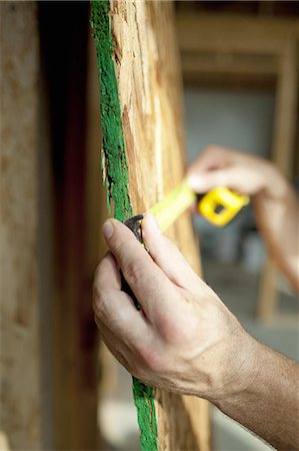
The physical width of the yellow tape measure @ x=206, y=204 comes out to 7 cm.
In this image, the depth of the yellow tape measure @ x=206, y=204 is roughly 129 cm.
